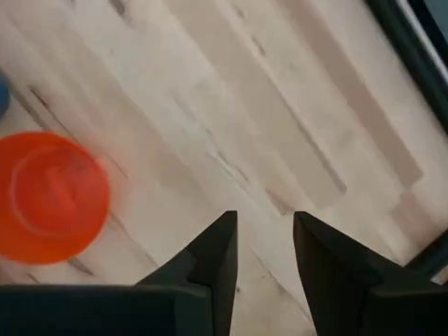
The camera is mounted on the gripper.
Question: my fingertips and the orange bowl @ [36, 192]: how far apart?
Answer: The orange bowl @ [36, 192] is located 28.6cm from the end effector's fingertips.

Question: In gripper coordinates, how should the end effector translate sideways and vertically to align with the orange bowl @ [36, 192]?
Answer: To line the gripper up with the orange bowl @ [36, 192] in its own frame, it should move 21.2cm to the left and 7.1cm down.

